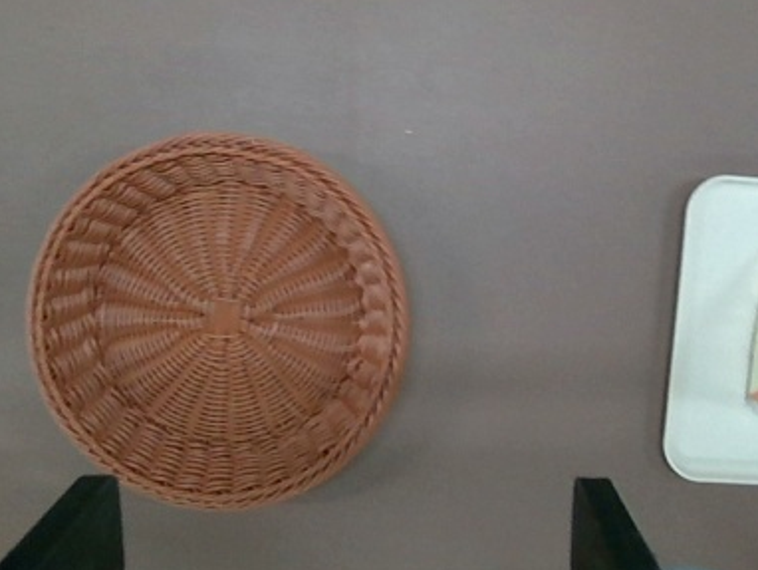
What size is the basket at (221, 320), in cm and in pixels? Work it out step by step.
Physical span ≈ 28.8 cm
Opposite edges: (30, 321), (405, 321)
Span in pixels = 405 − 30 = 375 px
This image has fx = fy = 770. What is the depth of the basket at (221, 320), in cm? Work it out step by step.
Distance from the camera = focal length × physical span ÷ span in pixels = 770 × 28.8 ÷ 375 = 59.1 cm
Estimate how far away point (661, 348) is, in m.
0.67
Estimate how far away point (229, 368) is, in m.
0.64
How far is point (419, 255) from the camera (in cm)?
65.4
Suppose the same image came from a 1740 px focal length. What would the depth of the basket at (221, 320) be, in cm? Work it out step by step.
Distance from the camera = focal length × physical span ÷ span in pixels = 1740 × 28.8 ÷ 375 = 133.6 cm
